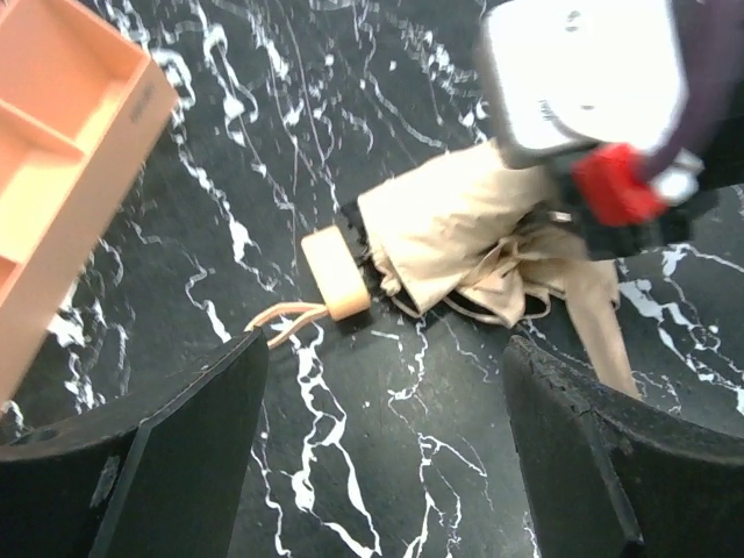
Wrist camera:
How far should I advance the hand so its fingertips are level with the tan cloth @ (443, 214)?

112 mm

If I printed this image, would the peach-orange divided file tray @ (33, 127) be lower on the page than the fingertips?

no

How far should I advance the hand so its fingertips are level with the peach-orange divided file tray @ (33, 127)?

188 mm

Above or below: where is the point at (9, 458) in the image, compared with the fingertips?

below

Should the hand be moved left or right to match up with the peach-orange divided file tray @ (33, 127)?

left

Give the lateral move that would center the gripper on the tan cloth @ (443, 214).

right: 31 mm

